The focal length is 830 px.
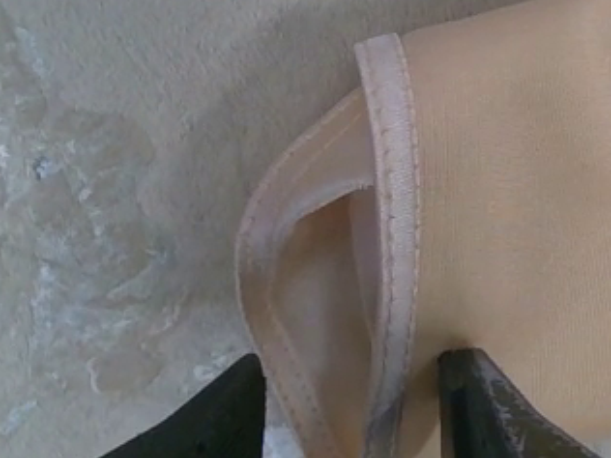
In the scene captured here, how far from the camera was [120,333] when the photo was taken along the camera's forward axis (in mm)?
167

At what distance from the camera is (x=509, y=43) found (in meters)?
0.137

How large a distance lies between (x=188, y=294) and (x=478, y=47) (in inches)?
2.89

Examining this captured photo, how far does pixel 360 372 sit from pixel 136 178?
5.4 cm

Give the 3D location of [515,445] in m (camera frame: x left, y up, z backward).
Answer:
(-0.025, -0.026, -0.096)

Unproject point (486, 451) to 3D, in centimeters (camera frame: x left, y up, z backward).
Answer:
(-2.2, -2.7, -10.0)

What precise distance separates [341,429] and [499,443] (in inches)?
2.32

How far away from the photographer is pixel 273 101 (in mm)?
156

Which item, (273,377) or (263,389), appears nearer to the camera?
(263,389)

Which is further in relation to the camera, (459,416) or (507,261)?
(507,261)

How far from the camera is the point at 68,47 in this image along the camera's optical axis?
0.149m

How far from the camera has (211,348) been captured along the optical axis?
17.1 cm

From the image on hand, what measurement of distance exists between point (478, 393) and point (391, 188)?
1.38 inches

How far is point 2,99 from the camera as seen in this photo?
5.93 inches

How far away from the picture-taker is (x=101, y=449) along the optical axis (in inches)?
6.90

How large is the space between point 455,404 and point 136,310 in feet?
0.231

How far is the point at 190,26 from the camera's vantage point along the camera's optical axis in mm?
150

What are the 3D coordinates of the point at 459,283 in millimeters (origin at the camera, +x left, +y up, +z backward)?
(-27, -9, -141)

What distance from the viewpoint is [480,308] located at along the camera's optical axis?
0.143 metres
